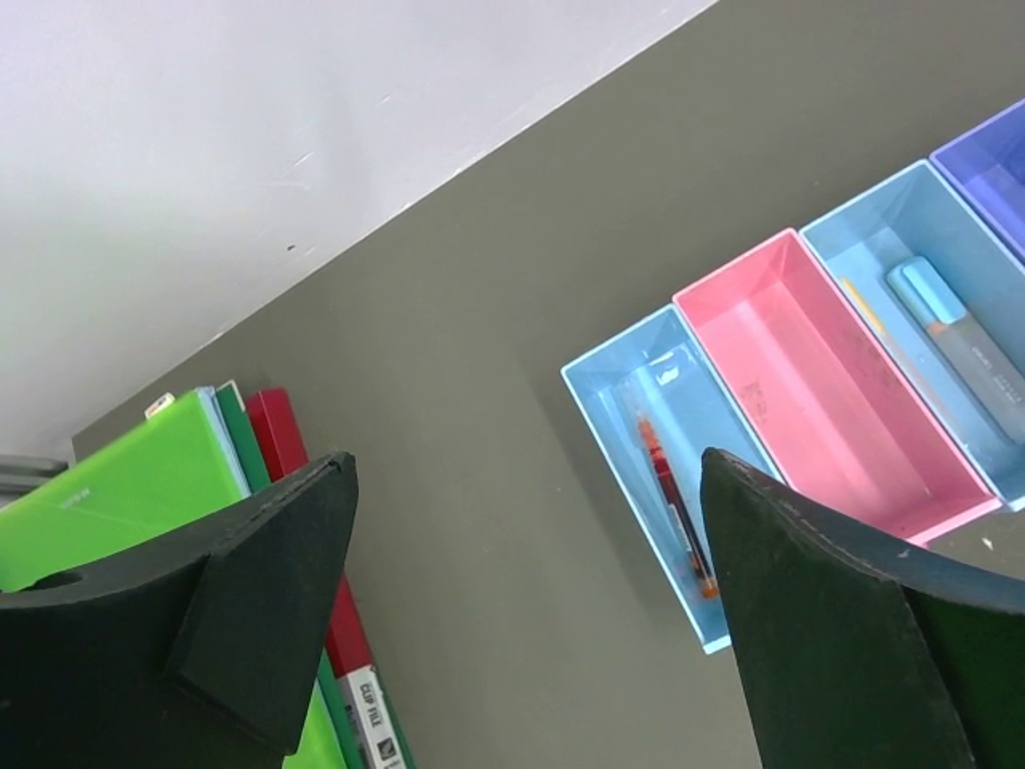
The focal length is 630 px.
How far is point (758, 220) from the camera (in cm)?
41.7
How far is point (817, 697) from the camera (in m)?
0.088
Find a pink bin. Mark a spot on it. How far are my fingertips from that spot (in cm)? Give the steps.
Where the fingertips would meet: at (524, 466), depth: about 14.9 cm
Pink bin: at (852, 439), depth: about 36.5 cm
Ahead = object depth - fingertip depth = 36.5 - 14.9 = 21.6 cm
Right of the fingertips: about 19.4 cm
Down from the fingertips: about 1.3 cm
Straight-line distance = sqrt(ahead^2 + right^2 + down^2) = sqrt(21.6^2 + 19.4^2 + 1.3^2) = 29.1 cm
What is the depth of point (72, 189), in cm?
36.4
